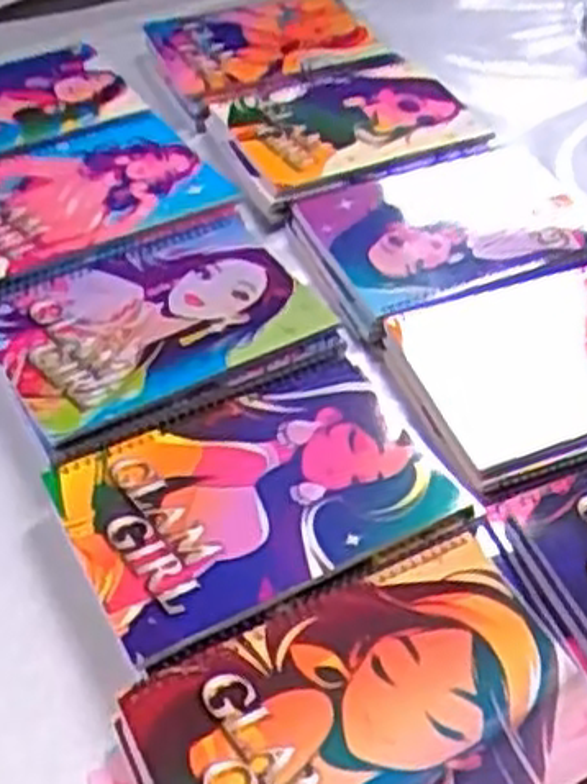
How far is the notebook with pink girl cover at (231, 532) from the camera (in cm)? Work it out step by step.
Edge pixels: (86, 576), (401, 422)
Real span ~ 19.6 cm
Span in the image = sqrt((401 - 86)**2 + (576 - 422)**2) = 351 px
Focal length ~ 1050 px
Depth = focal length * real span / span in the image = 1050 * 19.6 / 351 = 58.6 cm
